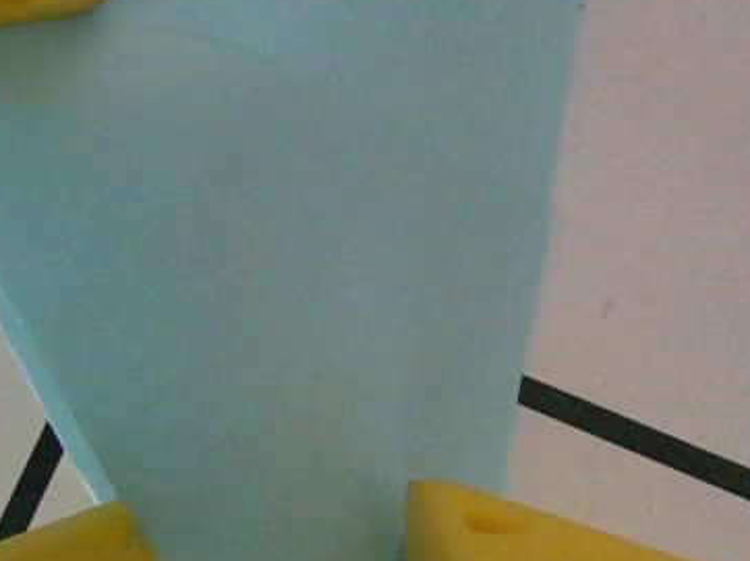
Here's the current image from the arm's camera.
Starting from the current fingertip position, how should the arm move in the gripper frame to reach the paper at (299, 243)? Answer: 0.1 cm to the right, then 2.1 cm up, then 3.1 cm forward
